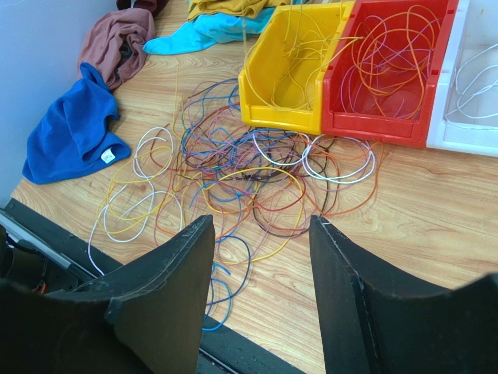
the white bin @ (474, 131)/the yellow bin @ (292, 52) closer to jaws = white bin
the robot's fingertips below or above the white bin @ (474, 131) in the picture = below
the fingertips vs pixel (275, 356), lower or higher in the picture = higher
